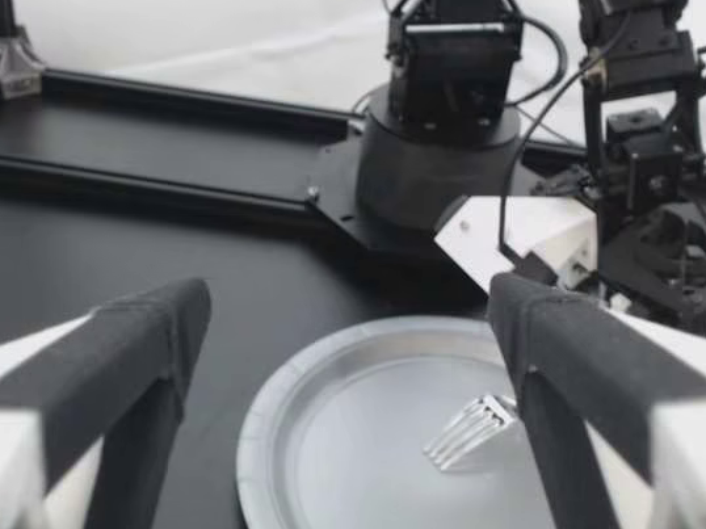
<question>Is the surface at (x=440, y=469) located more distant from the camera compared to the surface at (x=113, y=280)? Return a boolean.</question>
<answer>False</answer>
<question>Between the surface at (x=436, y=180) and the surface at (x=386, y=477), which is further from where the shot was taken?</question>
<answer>surface at (x=436, y=180)</answer>
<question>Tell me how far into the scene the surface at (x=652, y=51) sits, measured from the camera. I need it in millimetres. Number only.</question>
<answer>429</answer>
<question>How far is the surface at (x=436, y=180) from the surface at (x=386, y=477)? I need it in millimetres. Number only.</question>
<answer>231</answer>
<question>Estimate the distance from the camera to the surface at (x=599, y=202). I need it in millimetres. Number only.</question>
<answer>448</answer>
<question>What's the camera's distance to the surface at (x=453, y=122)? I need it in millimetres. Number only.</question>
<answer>616</answer>
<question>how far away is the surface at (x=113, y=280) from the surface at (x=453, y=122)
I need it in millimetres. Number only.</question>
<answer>271</answer>
